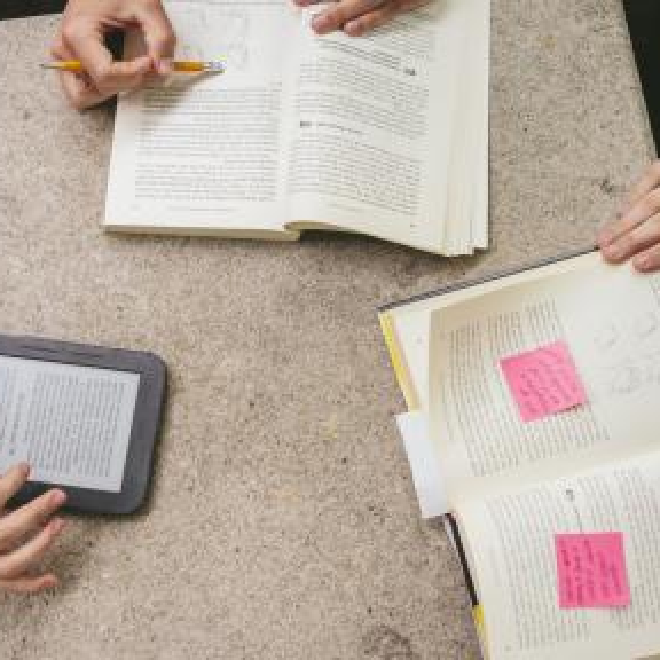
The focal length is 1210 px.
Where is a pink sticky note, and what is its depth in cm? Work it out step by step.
Pixel: (544, 381)
Edges: (500, 370), (583, 390)
Span in the image = √((583 - 500)² + (390 - 370)²) = 85 px
Real span ≈ 6.2 cm
Depth = focal length · real span / span in the image = 1210 · 6.2 / 85 = 88.3 cm
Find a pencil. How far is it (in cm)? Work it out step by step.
Pixel: (175, 65)
Edges: (40, 65), (223, 67)
Span in the image = √((223 - 40)² + (67 - 65)²) = 183 px
Real span ≈ 14.6 cm
Depth = focal length · real span / span in the image = 1210 · 14.6 / 183 = 96.5 cm
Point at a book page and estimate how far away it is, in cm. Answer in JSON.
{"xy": [610, 360], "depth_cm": 88.7}
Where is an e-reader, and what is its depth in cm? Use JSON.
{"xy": [56, 418], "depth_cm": 90.3}
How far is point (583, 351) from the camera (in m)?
0.891
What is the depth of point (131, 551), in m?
0.884
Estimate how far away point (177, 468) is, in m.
0.901
